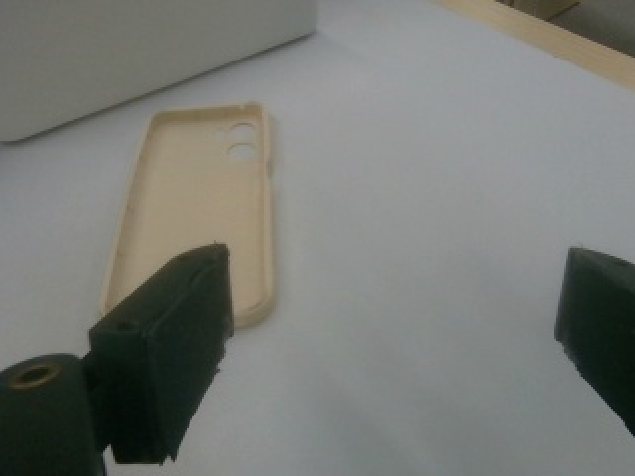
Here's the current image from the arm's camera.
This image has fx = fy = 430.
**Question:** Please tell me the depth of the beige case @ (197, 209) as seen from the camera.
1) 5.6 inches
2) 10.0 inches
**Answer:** 2) 10.0 inches

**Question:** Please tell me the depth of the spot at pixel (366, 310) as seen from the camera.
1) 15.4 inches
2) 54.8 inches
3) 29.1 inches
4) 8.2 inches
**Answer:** 4) 8.2 inches

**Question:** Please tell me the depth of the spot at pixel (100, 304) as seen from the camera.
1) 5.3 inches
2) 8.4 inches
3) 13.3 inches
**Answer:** 2) 8.4 inches

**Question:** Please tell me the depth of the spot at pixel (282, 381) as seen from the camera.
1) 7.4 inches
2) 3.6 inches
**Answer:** 1) 7.4 inches

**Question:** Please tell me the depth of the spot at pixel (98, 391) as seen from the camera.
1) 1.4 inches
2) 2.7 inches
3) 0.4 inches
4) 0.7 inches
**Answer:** 2) 2.7 inches

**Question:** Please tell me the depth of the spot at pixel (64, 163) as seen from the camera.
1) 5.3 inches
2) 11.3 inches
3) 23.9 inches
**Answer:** 2) 11.3 inches

